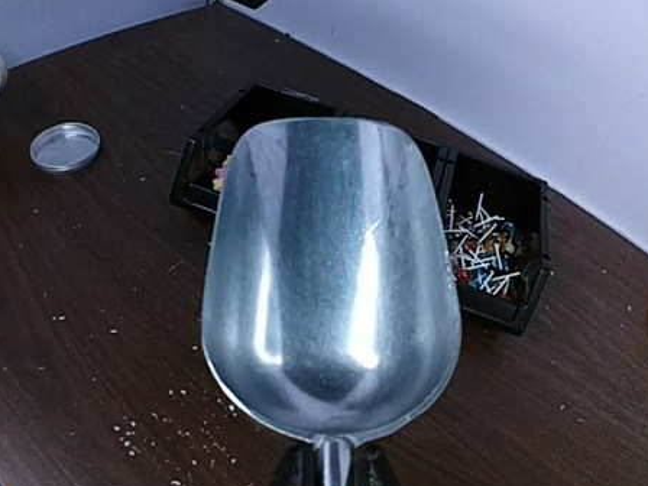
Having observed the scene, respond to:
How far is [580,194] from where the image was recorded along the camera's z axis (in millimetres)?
630

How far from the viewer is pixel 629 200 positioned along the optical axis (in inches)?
22.95

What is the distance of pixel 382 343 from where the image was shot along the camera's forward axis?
0.113 m

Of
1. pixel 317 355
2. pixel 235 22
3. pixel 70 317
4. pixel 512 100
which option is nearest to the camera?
pixel 317 355

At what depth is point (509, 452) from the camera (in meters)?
0.372

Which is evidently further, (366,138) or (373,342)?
(366,138)

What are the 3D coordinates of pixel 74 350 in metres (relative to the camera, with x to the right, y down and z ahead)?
(-0.208, 0.093, 0.370)

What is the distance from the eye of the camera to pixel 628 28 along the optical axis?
1.577 feet

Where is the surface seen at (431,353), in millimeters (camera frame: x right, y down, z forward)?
(24, 25, 106)

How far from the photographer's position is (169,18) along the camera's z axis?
809 millimetres

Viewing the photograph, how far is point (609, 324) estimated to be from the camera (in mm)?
484

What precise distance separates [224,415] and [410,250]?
0.291 m

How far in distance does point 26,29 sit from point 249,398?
0.828 meters

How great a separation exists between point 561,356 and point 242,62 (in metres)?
0.612

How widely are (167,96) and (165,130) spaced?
8.4 cm

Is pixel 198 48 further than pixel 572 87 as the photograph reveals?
Yes

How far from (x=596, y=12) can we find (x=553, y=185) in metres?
0.256

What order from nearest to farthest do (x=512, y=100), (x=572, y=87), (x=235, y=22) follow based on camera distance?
(x=572, y=87) → (x=512, y=100) → (x=235, y=22)

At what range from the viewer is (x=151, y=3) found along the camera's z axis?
827mm

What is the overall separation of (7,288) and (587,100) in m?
0.703

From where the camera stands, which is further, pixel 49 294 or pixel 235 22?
pixel 235 22

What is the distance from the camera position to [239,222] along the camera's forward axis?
0.124 meters

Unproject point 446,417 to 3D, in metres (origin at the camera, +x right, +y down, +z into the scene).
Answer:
(0.102, 0.148, 0.389)
